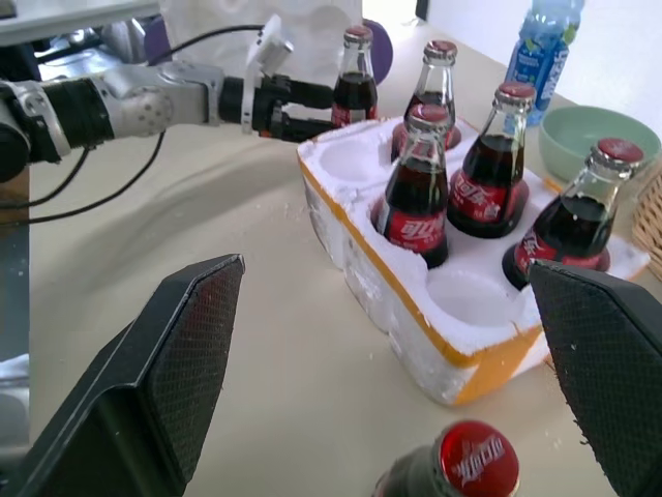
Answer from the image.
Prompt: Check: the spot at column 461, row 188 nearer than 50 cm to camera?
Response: Yep.

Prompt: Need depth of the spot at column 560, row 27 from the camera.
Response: Roughly 51.8 cm.

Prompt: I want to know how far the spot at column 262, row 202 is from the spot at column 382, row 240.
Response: Roughly 22.2 cm.

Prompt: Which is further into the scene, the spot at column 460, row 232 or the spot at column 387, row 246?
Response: The spot at column 460, row 232.

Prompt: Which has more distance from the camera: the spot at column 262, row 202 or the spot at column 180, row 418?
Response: The spot at column 262, row 202.

